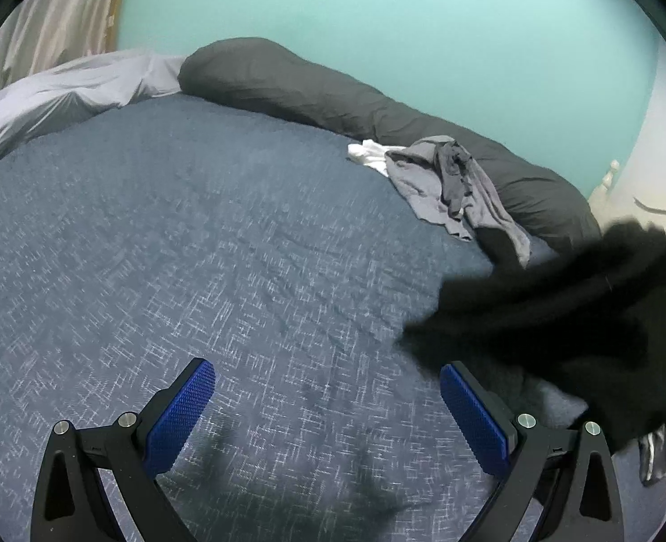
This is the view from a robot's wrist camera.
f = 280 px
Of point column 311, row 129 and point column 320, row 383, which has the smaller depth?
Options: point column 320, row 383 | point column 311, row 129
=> point column 320, row 383
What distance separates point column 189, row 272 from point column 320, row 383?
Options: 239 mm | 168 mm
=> 168 mm
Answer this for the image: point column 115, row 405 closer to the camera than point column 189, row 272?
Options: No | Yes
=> Yes
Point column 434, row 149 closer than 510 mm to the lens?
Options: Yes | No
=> No
